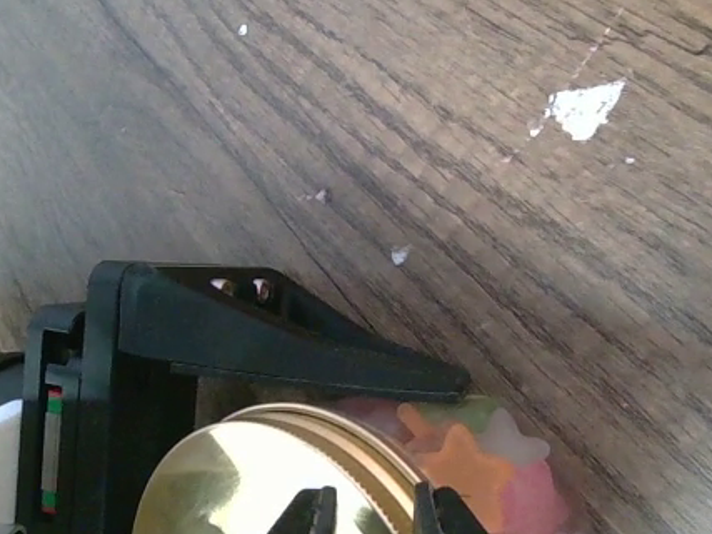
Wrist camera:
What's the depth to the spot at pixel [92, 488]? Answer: Around 15.2 cm
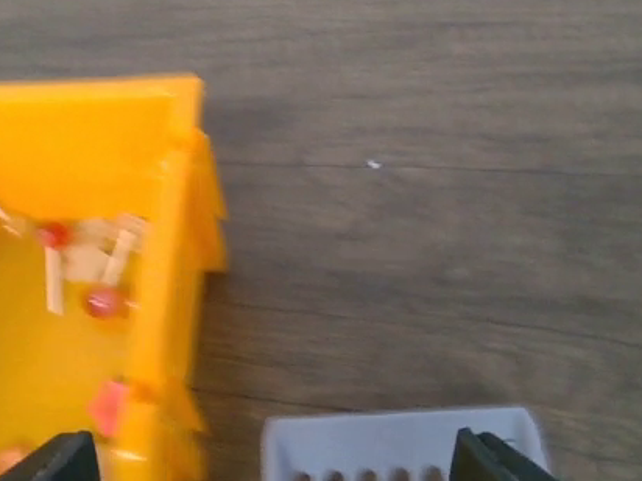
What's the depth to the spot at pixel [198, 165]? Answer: Around 21.0 cm
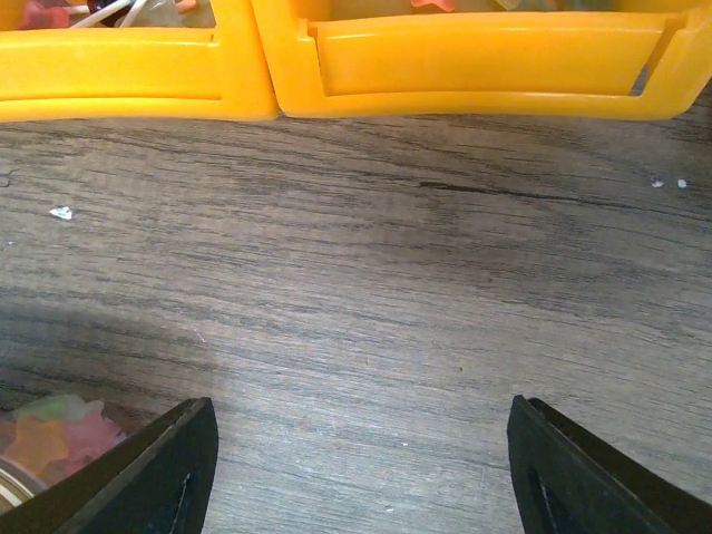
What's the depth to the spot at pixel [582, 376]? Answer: Around 16.0 cm
